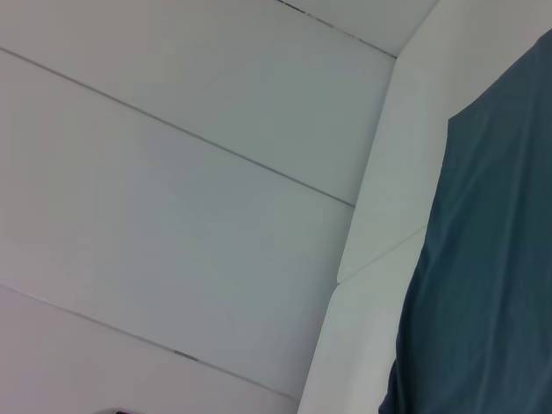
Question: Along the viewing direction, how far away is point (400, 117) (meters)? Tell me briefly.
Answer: Measured from the camera, point (400, 117) is 1.030m away.

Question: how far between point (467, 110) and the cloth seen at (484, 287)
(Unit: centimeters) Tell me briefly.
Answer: From point (467, 110) to the cloth seen at (484, 287) it is 30.5cm.

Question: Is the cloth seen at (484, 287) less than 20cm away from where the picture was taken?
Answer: No

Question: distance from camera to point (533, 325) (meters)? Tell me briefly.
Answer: In this image, the depth of point (533, 325) is roughly 0.411m.

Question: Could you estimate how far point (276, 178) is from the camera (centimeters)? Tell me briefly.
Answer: Point (276, 178) has a depth from the camera of 109.0cm.

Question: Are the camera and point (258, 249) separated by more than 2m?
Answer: No

